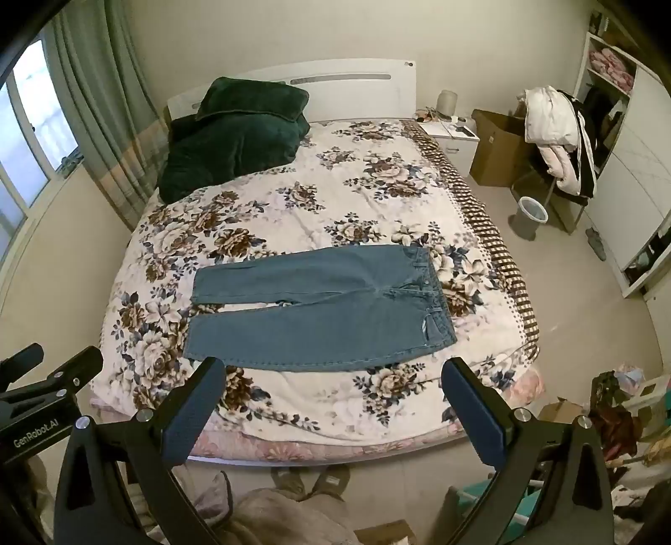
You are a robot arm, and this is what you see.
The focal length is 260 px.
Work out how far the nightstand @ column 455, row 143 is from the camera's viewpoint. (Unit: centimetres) Approximately 149.2 centimetres.
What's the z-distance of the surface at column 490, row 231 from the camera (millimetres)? Looks like 905 millimetres.
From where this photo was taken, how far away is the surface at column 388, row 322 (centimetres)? Close to 75.0 centimetres.
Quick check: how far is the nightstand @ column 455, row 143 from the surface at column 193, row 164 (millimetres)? Estimated: 1706 millimetres.
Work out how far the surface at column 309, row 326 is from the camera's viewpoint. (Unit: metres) Approximately 0.764 metres.
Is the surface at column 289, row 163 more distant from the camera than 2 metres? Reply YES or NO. NO
